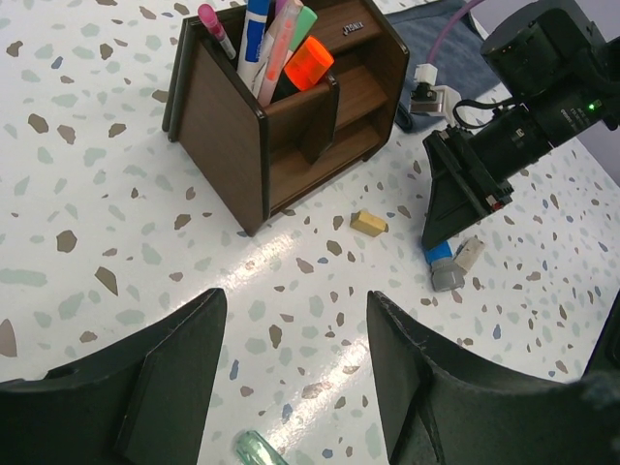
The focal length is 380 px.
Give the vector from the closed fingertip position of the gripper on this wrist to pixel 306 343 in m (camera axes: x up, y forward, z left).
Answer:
(-0.075, 0.200, 0.001)

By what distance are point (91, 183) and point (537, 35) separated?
15.18 inches

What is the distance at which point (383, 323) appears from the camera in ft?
0.379

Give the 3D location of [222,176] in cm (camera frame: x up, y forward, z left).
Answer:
(5.3, 33.9, 8.4)

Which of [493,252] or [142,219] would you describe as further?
[493,252]

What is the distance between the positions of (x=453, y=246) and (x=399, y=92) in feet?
0.653

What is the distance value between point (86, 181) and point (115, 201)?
1.16 inches

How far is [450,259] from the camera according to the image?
425 millimetres

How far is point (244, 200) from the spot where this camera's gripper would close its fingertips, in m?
0.198

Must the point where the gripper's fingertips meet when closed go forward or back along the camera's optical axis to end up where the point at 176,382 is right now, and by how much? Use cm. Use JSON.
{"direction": "back", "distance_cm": 5.4}

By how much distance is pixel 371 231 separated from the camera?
41.2 cm

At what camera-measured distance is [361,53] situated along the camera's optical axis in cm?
37.7

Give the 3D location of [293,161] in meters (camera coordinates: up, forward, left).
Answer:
(0.070, 0.359, 0.022)

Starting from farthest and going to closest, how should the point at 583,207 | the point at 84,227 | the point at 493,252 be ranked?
the point at 583,207 → the point at 493,252 → the point at 84,227

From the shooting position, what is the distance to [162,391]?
0.085 m

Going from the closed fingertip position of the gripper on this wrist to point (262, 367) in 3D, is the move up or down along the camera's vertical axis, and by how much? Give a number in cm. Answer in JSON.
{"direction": "down", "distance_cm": 9.0}

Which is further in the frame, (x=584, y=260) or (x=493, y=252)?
(x=584, y=260)

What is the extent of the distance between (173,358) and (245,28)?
0.249 meters

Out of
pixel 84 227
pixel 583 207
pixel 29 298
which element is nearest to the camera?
pixel 29 298

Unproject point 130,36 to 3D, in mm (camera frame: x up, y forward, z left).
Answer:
(210, 393, 196)

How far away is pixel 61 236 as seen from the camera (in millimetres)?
300

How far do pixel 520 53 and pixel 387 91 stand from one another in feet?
0.402

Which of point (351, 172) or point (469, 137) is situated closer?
point (469, 137)

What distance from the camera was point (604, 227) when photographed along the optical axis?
24.15 inches

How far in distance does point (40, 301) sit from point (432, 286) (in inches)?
14.61

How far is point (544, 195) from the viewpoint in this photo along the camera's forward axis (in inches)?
22.87

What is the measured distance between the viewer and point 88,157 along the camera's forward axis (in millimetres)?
332
